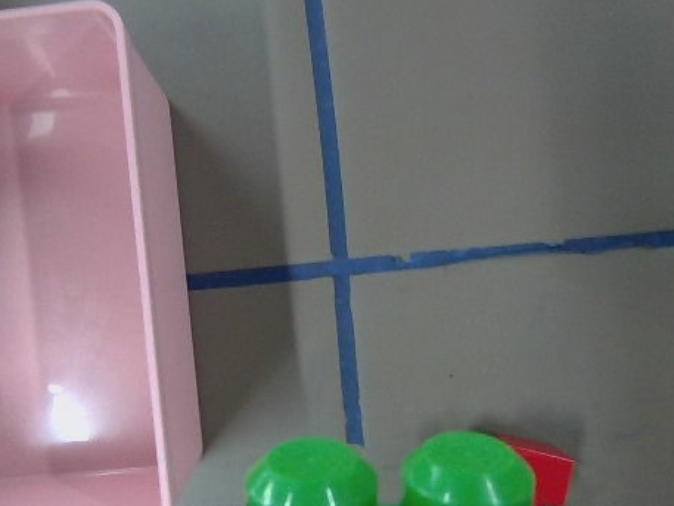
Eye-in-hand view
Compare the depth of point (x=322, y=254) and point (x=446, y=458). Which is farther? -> point (x=322, y=254)
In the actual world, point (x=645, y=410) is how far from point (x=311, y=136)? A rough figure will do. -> about 25 centimeters
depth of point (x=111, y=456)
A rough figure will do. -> about 40 centimeters
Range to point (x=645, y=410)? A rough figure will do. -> about 39 centimeters
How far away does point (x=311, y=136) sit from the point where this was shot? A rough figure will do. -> about 41 centimeters
